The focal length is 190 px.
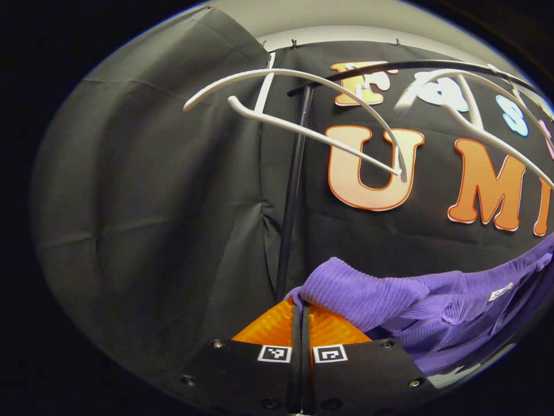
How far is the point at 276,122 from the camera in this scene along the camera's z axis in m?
0.13

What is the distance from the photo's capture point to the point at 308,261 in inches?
26.55

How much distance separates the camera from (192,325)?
0.43 meters

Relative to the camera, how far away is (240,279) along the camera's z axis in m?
0.60

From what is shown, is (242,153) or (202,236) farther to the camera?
(242,153)

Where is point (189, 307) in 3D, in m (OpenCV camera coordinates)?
(-0.279, 0.333, 0.439)

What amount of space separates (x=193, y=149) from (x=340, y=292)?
0.49 meters

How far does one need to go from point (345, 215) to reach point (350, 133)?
0.30 meters

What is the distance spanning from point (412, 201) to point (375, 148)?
216mm

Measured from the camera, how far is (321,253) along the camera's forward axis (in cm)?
63.8

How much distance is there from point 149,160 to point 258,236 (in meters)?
0.47

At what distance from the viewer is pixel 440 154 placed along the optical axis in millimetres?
359

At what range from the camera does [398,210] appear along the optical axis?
0.47 meters

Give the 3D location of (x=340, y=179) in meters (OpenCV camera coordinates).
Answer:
(0.206, -0.105, 0.570)

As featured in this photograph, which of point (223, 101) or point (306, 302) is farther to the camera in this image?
point (223, 101)

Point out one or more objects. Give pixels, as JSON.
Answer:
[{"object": "purple sweater", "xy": [396, 292]}, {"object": "white hangers", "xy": [290, 126]}, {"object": "purple garment", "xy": [442, 306]}, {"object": "rail", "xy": [396, 66]}]

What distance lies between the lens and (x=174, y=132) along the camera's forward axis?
0.38m

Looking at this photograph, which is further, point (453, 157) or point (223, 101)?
point (223, 101)
